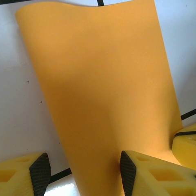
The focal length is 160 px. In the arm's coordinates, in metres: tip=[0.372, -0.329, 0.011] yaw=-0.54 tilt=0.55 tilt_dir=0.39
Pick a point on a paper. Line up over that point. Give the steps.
Paper: at (83, 173)
Going straight down, the gripper lands at: (83, 157)
Error right in the image ≈ 0.000 m
Error up in the image ≈ -0.010 m
Image right, in the arm's axes = (cos(yaw), sin(yaw)) = (cos(-0.54), sin(-0.54)) = (0.858, -0.514)
Image up, in the arm's axes = (-sin(yaw), cos(yaw)) = (0.514, 0.858)
Move = error right * image right + error up * image up = 0.000 * (0.858, -0.514) + (-0.010) * (0.514, 0.858) = (-0.005, -0.009) m
Target = tip + move = (0.372, -0.329) + (-0.005, -0.009) = (0.367, -0.338) m
Length of the move = sqrt((-0.005)^2 + (-0.009)^2) = 0.010 m
Already lined up (within 0.02 m)? 0.010 < 0.02, so yes
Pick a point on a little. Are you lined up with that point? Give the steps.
Little: at (102, 90)
Going straight down, the gripper lands at: (83, 157)
Error right in the image ≈ 0.013 m
Error up in the image ≈ 0.039 m
Image right, in the arm's axes = (cos(yaw), sin(yaw)) = (cos(-0.54), sin(-0.54)) = (0.858, -0.514)
Image up, in the arm's axes = (-sin(yaw), cos(yaw)) = (0.514, 0.858)
Move = error right * image right + error up * image up = 0.013 * (0.858, -0.514) + 0.039 * (0.514, 0.858) = (0.031, 0.027) m
Target = tip + move = (0.372, -0.329) + (0.031, 0.027) = (0.403, -0.302) m
Length of the move = sqrt(0.031^2 + 0.027^2) = 0.041 m
Lined up (within 0.02 m)? 0.041 >= 0.02, so no
